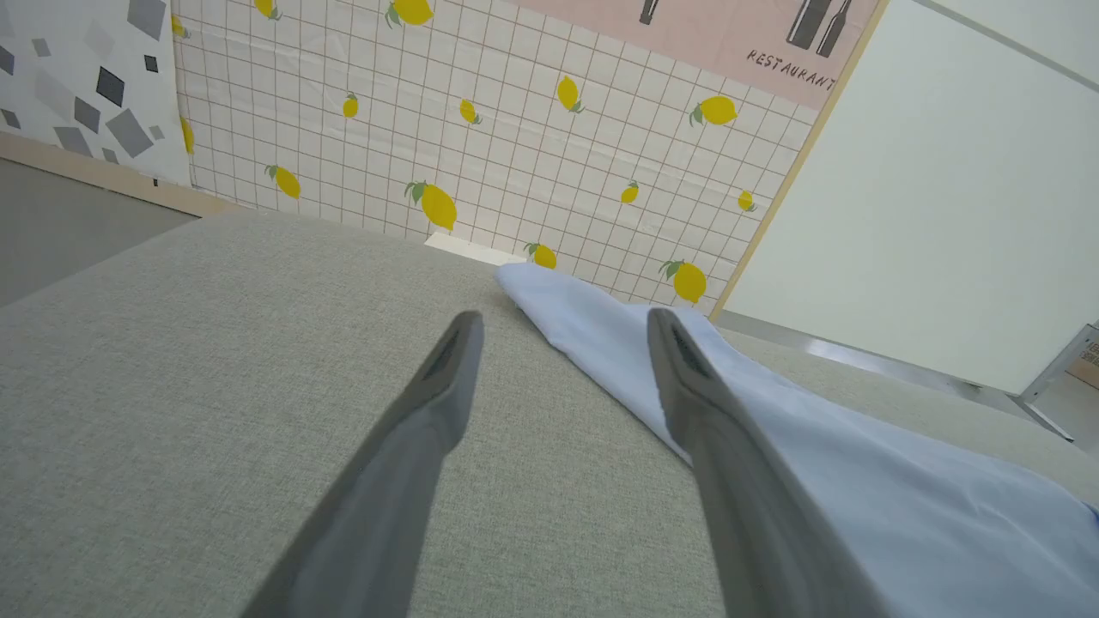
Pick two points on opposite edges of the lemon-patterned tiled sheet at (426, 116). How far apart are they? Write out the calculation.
True span ~ 125.8 cm
Edge pixels: (177, 54), (769, 202)
Apparent span = sqrt((769 - 177)**2 + (202 - 54)**2) = 610 px
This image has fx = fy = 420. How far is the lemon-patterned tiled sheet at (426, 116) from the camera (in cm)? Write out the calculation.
Depth = focal length * true span / apparent span = 420 * 125.8 / 610 = 86.6 cm
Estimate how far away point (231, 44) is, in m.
0.801
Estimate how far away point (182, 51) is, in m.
0.813
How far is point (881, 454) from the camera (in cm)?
28.0
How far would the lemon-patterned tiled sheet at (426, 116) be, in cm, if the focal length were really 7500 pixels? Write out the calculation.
Depth = focal length * true span / apparent span = 7500 * 125.8 / 610 = 1546.7 cm
